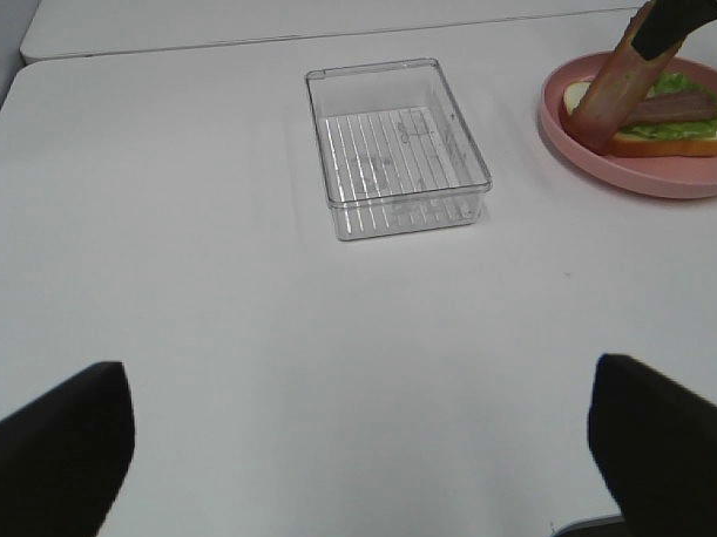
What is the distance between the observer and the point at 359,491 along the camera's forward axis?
35.6cm

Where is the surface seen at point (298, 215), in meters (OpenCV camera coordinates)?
(-0.053, -0.047, 0.506)

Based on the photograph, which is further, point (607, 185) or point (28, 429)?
point (607, 185)

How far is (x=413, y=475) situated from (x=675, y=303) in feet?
0.794

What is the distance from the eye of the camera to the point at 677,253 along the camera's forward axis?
1.549ft

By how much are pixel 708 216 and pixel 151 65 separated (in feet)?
1.934

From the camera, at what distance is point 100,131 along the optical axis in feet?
1.908

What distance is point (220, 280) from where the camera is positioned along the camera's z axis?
461 mm

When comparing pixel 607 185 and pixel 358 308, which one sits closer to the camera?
pixel 358 308

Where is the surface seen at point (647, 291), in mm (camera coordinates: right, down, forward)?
(222, 17, 449)

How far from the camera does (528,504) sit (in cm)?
35.1

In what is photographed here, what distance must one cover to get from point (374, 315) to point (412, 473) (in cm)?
11.9

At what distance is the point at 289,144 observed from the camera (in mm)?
567

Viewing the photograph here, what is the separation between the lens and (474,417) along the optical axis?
0.385 m

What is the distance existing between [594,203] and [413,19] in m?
0.355

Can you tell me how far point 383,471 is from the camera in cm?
36.4

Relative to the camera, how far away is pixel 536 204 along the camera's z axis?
511mm

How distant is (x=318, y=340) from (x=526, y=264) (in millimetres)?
179

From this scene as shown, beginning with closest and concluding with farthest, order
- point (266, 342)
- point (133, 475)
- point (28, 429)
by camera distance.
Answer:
1. point (28, 429)
2. point (133, 475)
3. point (266, 342)

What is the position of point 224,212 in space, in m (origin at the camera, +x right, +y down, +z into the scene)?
(-0.118, -0.049, 0.509)

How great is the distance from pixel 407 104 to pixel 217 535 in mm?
436

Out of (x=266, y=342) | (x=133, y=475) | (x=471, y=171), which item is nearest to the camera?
(x=133, y=475)

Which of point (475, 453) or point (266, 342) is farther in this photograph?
point (266, 342)
